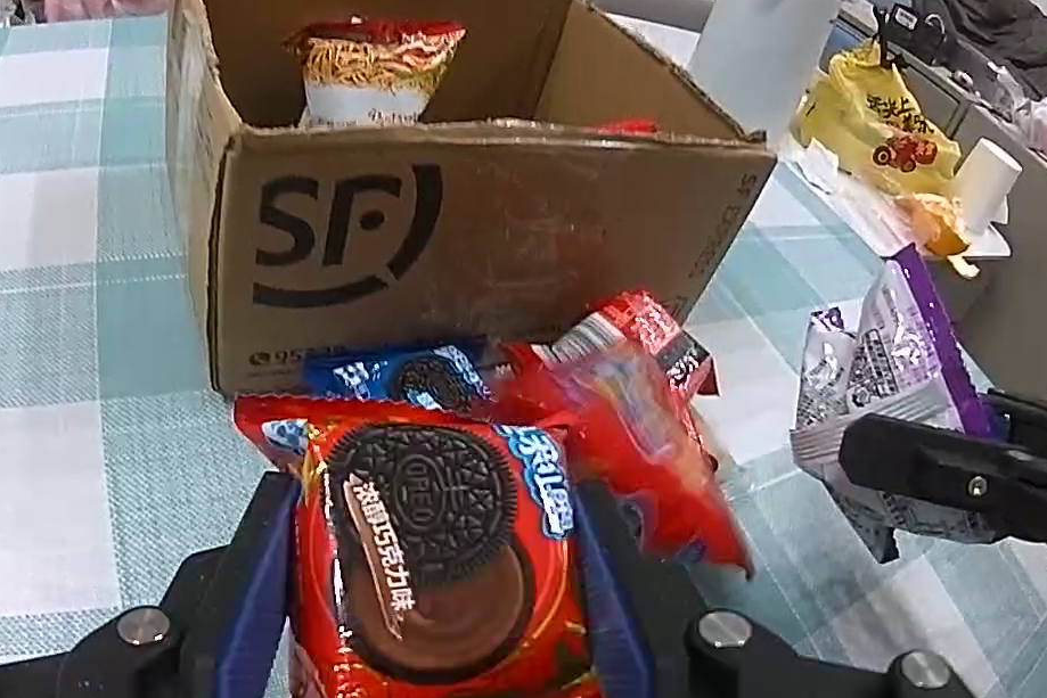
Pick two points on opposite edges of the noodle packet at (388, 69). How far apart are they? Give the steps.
True size ≈ 7.9 cm
Endpoints: (300, 75), (448, 66)
Size in pixels = √((448 - 300)² + (75 - 66)²) = 148 px
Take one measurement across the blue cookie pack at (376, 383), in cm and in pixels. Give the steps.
True size ≈ 7.1 cm
Endpoints: (307, 389), (482, 375)
Size in pixels = √((482 - 307)² + (389 - 375)²) = 176 px
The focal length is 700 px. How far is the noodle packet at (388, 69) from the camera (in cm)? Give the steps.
Depth = focal length × true size / size in pixels = 700 × 7.9 / 148 = 37.4 cm
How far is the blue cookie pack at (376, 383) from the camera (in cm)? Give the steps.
Depth = focal length × true size / size in pixels = 700 × 7.1 / 176 = 28.2 cm
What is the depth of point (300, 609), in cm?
9.9
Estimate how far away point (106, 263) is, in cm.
32.7
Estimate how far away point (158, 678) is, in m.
0.068
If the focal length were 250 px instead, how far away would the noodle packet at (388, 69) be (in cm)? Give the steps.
Depth = focal length × true size / size in pixels = 250 × 7.9 / 148 = 13.3 cm
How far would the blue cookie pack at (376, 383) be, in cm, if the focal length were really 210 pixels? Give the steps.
Depth = focal length × true size / size in pixels = 210 × 7.1 / 176 = 8.5 cm
